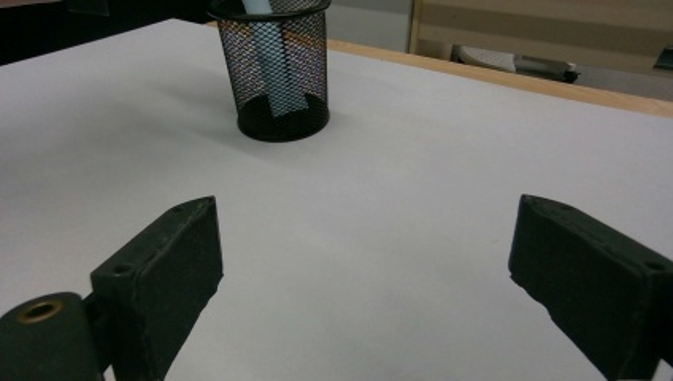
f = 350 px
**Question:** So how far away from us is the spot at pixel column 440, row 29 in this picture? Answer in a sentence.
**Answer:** The camera is separated from the spot at pixel column 440, row 29 by 1371 millimetres.

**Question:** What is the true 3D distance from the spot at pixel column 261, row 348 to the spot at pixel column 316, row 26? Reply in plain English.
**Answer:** Straight-line distance, the spot at pixel column 261, row 348 to the spot at pixel column 316, row 26: 211 millimetres.

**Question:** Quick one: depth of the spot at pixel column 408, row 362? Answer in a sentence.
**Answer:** The camera's distance to the spot at pixel column 408, row 362 comes out to 149 millimetres.

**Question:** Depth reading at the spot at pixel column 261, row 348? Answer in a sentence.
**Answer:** From the viewpoint of this photo, the spot at pixel column 261, row 348 is 155 millimetres away.

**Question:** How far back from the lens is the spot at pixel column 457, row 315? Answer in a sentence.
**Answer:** The depth of the spot at pixel column 457, row 315 is 165 millimetres.

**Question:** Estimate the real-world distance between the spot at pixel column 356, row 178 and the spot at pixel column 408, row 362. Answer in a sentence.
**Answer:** The Euclidean distance from the spot at pixel column 356, row 178 to the spot at pixel column 408, row 362 measures 130 millimetres.

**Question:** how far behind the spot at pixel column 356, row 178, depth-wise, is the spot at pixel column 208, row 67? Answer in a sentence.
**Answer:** The spot at pixel column 208, row 67 is farther from the camera than the spot at pixel column 356, row 178 by 170 millimetres.

